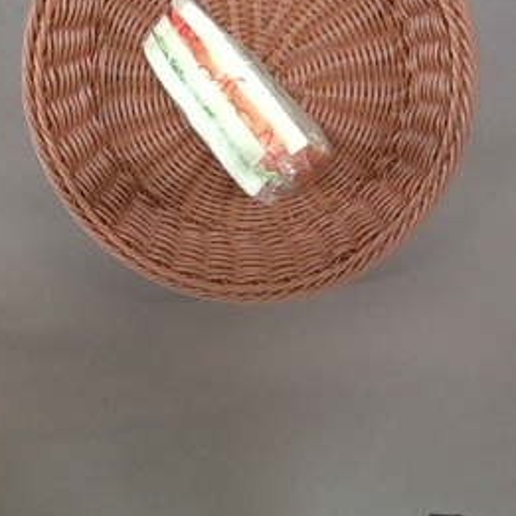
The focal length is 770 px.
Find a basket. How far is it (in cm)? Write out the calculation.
Pixel: (396, 172)
Edge pixels: (22, 69), (475, 69)
Size in the image = 475 - 22 = 453 px
Physical size ≈ 28.9 cm
Distance = focal length * physical size / size in the image = 770 * 28.9 / 453 = 49.1 cm
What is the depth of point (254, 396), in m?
0.636
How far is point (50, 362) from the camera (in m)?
0.625
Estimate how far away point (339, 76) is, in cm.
52.8
